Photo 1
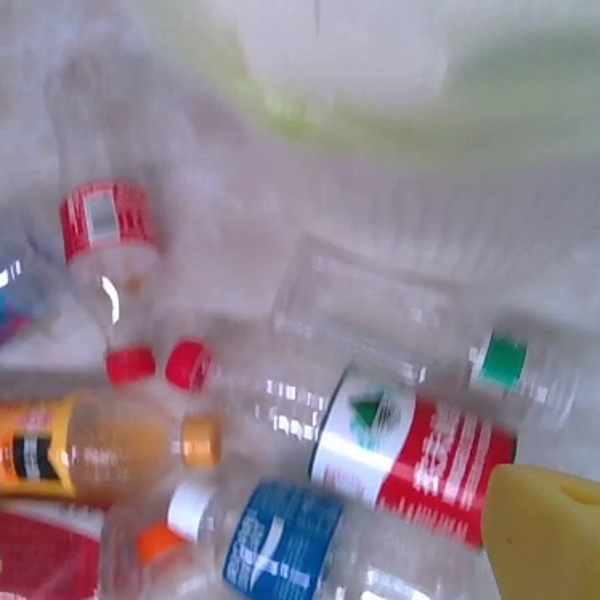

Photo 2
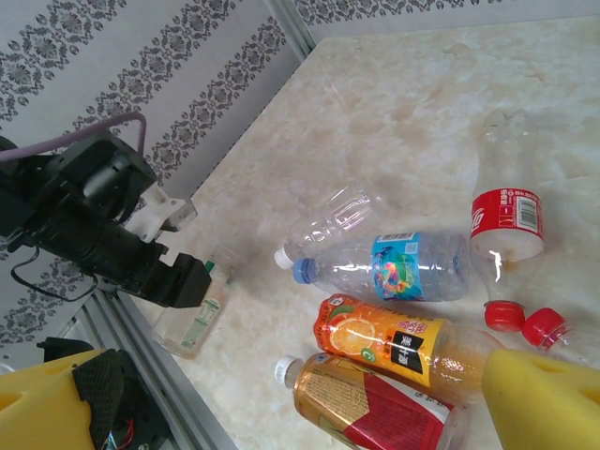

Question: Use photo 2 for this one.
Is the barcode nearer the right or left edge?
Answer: right

